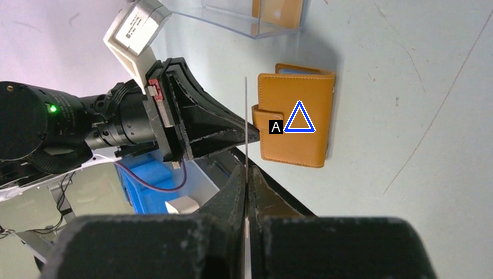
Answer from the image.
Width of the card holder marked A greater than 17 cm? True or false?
False.
